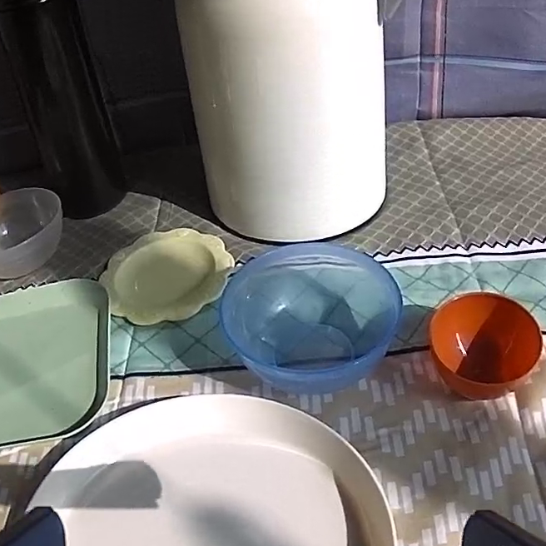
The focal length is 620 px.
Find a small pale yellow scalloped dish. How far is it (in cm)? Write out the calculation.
Pixel: (165, 275)
Edges: (108, 296), (231, 255)
Size in the image = √((231 - 108)² + (296 - 255)²) = 130 px
Physical size ≈ 9.3 cm
Distance = focal length × physical size / size in the image = 620 × 9.3 / 130 = 44.4 cm
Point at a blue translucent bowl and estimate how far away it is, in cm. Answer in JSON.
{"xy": [309, 317], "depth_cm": 40.4}
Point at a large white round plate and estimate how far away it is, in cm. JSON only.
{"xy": [230, 535], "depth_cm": 30.8}
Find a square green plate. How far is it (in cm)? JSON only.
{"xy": [17, 366], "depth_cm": 40.3}
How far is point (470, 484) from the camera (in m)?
0.306
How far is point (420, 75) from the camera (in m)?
0.536
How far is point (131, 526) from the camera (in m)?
0.317
